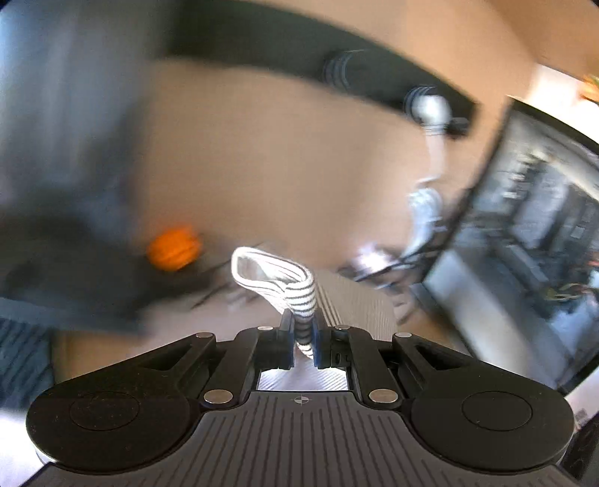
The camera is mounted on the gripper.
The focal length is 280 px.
I'm trying to tell which is farther from the camera, the surface at (267, 180) or the surface at (127, 138).
A) the surface at (267, 180) B) the surface at (127, 138)
-> A)
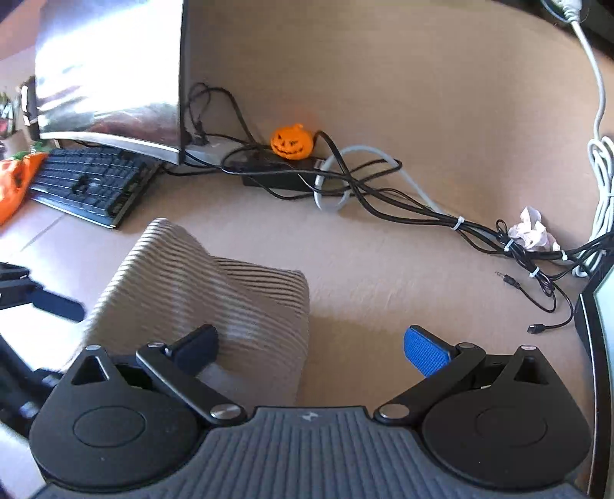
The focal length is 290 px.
I'm trying to tell which is farther from the camera, the surface at (481, 313) or the surface at (112, 168).
A) the surface at (112, 168) B) the surface at (481, 313)
-> A)
